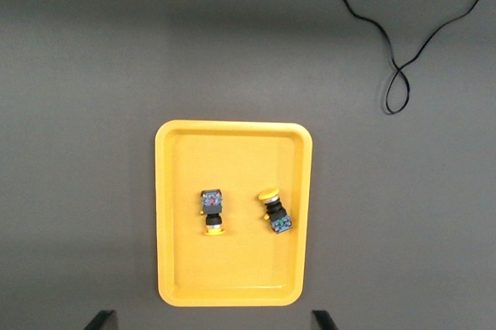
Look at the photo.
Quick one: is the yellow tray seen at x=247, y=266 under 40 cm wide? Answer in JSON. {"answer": true}
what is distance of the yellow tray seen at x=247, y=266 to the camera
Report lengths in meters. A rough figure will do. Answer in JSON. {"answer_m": 0.63}
